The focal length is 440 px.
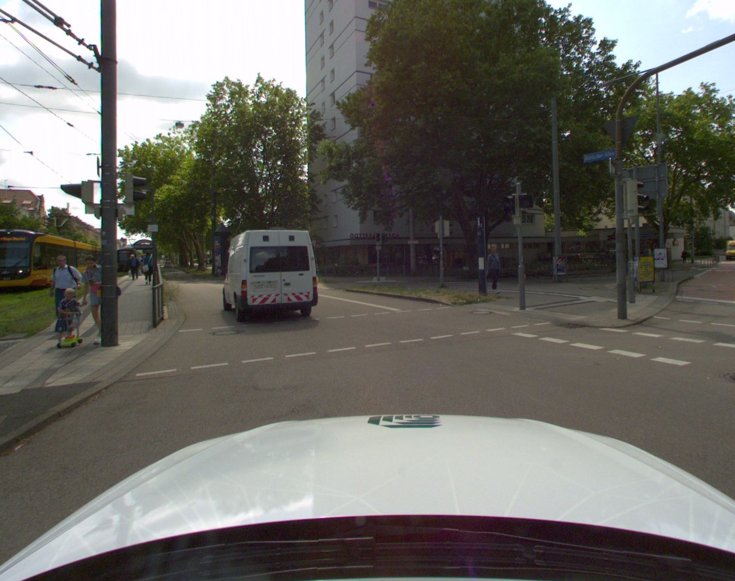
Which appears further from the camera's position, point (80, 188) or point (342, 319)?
point (342, 319)

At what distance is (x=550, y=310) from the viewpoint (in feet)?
38.4

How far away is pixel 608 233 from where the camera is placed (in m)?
49.3

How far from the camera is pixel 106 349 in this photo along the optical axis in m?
8.55

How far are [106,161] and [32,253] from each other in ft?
72.2

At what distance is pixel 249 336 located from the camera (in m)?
9.49

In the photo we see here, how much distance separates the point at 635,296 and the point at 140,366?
1260 centimetres

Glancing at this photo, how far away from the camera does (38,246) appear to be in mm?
26448

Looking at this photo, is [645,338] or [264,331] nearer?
[645,338]

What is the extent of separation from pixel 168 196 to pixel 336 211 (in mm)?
18003

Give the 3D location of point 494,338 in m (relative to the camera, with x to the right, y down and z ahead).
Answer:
(2.42, 0.88, 8.27)

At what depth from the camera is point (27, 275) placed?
25.2m

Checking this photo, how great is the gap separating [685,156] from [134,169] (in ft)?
196

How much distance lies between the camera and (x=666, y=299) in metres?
13.2

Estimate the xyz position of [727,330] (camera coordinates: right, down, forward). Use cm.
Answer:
(703, 78, 821)

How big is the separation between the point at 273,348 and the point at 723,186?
4166 cm

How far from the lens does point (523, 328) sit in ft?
30.6

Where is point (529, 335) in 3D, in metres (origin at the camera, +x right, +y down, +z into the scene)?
(3.14, 0.85, 8.36)

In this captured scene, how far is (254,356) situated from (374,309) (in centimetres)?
613

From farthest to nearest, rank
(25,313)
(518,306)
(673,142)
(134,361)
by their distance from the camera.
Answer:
(673,142)
(25,313)
(518,306)
(134,361)

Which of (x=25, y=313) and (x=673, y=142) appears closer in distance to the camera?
(x=25, y=313)

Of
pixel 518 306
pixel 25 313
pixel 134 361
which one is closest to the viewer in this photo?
pixel 134 361

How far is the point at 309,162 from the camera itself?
5711cm
